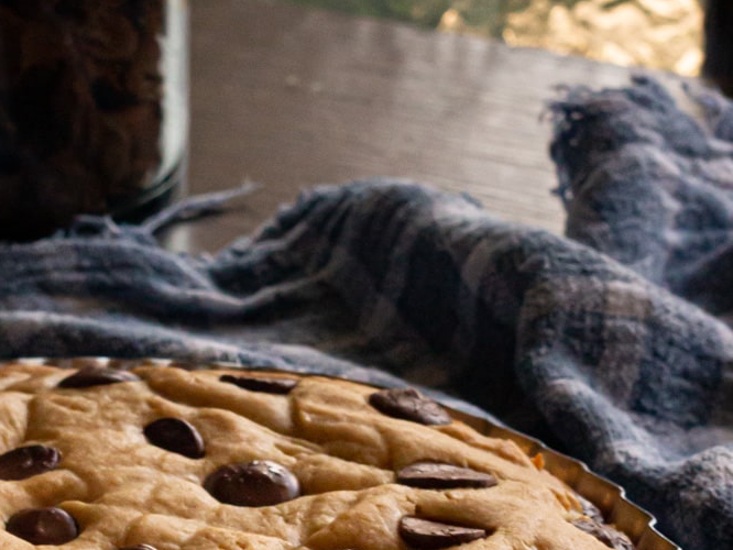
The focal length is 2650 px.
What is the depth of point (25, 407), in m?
0.498
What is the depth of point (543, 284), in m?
0.557
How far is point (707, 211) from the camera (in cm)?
61.5
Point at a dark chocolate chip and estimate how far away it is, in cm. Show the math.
Location: (441, 475)
Edges: (395, 475), (494, 479)
Size in pixels = √((494 − 395)² + (479 − 475)²) = 99 px
Physical size ≈ 1.8 cm
Distance from the camera = focal length × physical size ÷ size in pixels = 2650 × 1.8 ÷ 99 = 48.2 cm
